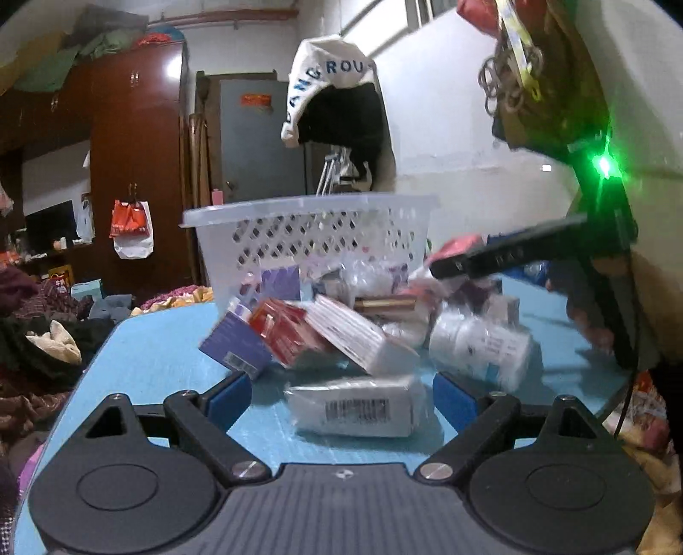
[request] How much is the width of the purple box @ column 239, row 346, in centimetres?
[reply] Just about 4.8 centimetres.
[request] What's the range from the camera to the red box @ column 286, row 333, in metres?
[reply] I'd estimate 0.203 metres.
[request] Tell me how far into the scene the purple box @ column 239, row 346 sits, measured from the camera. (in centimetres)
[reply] Estimated at 21.8 centimetres.
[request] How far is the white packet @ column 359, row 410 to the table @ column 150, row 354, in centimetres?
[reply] I get 23.3 centimetres.
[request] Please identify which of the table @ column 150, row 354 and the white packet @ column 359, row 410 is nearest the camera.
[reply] The white packet is closer to the camera.
